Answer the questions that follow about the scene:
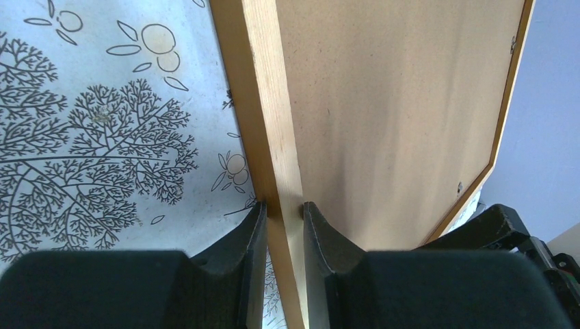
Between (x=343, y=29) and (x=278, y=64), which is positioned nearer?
(x=278, y=64)

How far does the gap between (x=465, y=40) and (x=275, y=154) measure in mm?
233

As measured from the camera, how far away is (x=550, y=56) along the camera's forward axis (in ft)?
1.565

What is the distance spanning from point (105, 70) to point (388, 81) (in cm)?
15.8

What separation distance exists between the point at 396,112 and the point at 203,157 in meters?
0.144

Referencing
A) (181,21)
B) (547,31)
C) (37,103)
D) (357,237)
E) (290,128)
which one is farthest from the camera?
(547,31)

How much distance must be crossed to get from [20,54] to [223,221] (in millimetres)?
94

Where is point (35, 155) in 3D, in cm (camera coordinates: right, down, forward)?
(-7.5, -0.4, 8.5)

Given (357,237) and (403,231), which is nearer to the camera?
(357,237)

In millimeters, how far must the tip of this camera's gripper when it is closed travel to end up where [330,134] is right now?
47

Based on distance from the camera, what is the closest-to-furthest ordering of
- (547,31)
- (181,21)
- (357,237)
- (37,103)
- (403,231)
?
1. (37,103)
2. (181,21)
3. (357,237)
4. (403,231)
5. (547,31)

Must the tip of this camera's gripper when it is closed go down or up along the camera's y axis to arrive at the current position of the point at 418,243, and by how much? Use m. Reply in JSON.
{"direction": "down", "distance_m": 0.066}

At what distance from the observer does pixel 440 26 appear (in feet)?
0.711

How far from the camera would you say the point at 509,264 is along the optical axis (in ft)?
0.109

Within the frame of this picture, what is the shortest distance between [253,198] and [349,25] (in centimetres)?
10.2

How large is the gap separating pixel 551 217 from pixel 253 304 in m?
0.697

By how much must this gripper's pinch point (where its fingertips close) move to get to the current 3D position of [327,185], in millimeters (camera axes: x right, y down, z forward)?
(23, -8, 26)

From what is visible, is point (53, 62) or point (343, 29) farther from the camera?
point (343, 29)

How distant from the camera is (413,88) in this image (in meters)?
0.216

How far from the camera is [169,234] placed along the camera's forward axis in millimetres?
123

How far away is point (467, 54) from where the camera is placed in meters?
0.271

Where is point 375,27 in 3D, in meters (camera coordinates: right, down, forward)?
(0.047, -0.079, 0.166)

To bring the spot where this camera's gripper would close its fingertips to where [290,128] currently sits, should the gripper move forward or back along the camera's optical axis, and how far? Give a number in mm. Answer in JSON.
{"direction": "back", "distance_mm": 18}

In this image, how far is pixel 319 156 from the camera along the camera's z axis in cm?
16.2

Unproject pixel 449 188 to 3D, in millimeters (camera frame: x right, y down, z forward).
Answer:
(188, 25, 349)

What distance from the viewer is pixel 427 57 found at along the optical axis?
0.217 m

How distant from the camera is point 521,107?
1.730 feet
